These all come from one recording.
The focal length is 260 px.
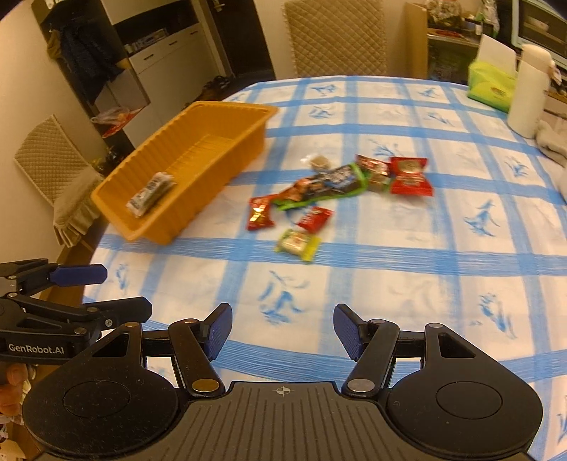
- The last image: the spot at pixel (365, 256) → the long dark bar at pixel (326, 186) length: 95mm
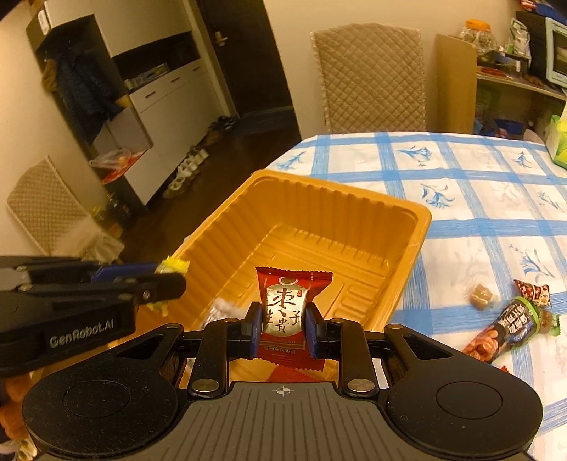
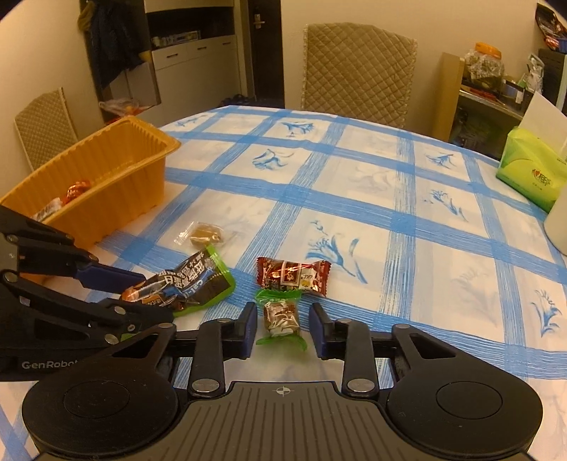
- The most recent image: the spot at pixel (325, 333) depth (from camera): 96mm
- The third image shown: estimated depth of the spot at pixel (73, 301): 90mm
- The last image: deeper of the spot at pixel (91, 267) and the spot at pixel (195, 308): the spot at pixel (195, 308)
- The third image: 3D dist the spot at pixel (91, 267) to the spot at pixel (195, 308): 75mm
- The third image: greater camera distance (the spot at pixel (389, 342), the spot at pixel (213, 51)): the spot at pixel (213, 51)
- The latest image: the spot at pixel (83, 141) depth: 282mm
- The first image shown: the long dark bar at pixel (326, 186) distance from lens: 298mm
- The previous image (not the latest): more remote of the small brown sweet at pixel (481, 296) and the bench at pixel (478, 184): the bench
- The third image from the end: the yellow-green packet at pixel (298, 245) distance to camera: 269mm
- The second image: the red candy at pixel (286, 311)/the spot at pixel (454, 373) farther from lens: the red candy at pixel (286, 311)
